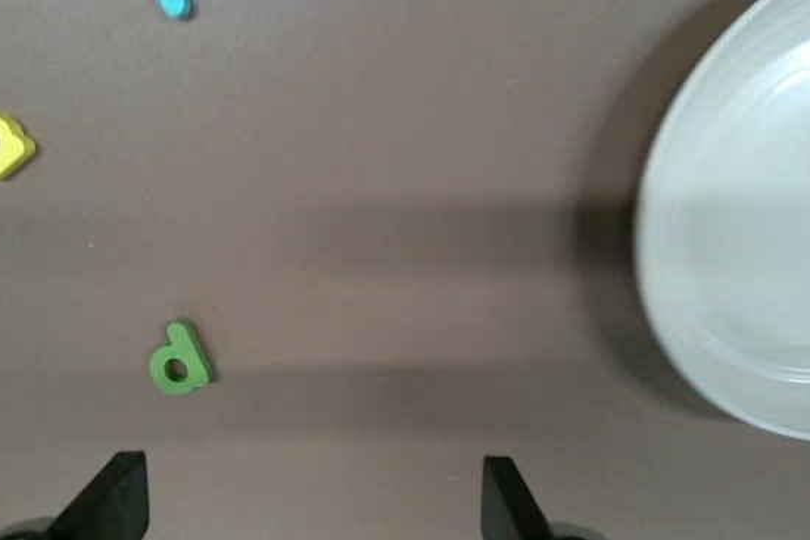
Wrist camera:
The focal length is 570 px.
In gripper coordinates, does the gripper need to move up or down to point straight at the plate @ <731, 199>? up
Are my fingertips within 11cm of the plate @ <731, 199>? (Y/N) N
